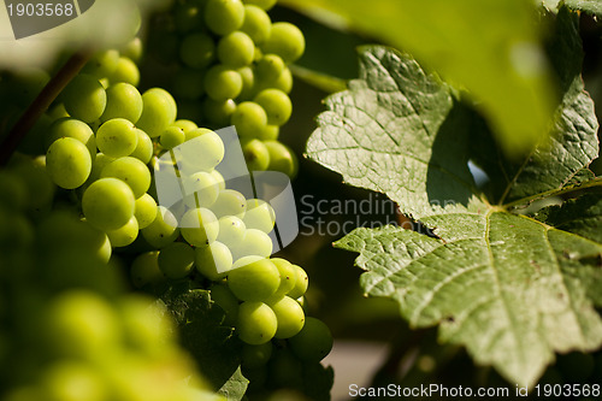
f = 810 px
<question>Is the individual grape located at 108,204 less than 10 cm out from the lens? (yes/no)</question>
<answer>No.</answer>
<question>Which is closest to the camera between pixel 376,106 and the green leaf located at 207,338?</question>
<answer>The green leaf located at 207,338.</answer>
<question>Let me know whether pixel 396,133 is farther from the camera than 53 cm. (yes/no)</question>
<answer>No.</answer>
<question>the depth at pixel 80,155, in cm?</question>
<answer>22.0 cm.</answer>
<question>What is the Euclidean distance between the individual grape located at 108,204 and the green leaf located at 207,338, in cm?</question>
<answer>5.9 cm.</answer>
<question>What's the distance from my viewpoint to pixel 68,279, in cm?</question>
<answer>15.7 cm.</answer>
